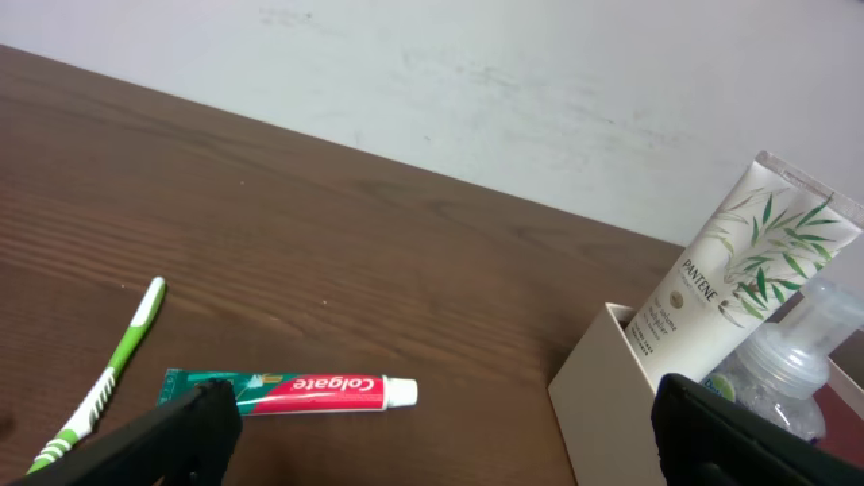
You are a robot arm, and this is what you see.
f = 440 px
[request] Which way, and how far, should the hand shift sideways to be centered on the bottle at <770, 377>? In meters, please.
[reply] Right by 0.183 meters
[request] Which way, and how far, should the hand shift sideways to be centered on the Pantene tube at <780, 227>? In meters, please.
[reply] Right by 0.165 meters
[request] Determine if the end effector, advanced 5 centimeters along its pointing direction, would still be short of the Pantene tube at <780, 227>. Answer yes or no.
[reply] Yes
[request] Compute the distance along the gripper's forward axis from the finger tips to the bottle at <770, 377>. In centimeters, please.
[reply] 11.1 centimeters
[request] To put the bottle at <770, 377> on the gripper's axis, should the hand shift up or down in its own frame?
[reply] Down
